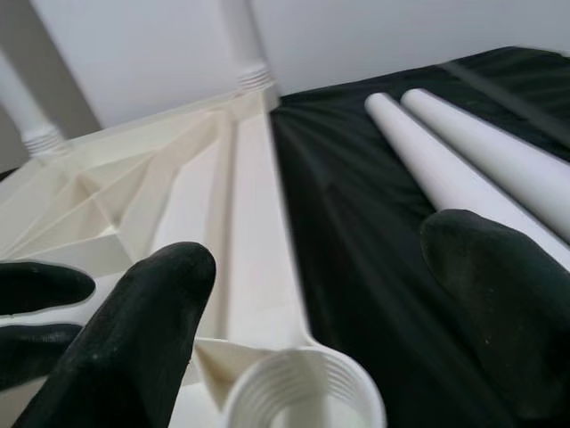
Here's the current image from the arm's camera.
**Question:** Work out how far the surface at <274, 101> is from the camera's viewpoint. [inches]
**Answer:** 21.2

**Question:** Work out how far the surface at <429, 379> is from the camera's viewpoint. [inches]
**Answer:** 6.2

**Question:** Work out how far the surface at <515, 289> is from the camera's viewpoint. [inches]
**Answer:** 2.6

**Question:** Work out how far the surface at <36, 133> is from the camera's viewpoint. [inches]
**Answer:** 20.7

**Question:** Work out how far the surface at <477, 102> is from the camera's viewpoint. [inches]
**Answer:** 17.5

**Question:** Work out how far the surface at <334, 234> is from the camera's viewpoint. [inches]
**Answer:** 10.4

